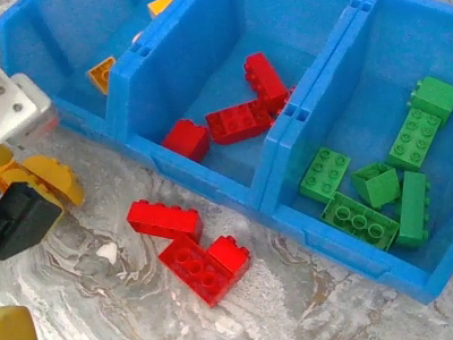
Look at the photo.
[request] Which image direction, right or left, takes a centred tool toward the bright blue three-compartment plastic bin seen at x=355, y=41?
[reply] Right
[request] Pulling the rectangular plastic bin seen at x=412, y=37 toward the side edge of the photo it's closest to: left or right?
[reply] Right
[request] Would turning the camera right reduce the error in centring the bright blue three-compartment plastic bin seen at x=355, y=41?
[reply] Yes
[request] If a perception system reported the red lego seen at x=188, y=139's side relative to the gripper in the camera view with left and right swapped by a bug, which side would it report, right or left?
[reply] Right
